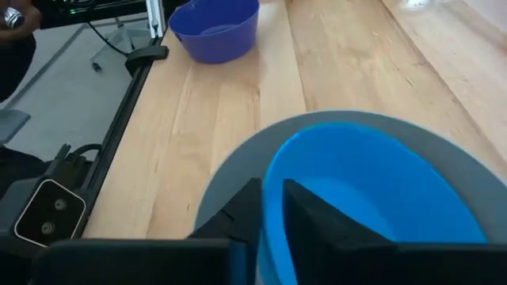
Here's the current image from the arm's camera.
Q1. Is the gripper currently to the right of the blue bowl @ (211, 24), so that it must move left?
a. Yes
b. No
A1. a.

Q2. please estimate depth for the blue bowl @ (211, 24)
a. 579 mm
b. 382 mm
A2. b.

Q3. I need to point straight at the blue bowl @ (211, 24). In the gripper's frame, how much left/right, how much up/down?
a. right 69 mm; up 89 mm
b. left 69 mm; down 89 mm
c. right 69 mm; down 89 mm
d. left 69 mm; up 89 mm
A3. d.

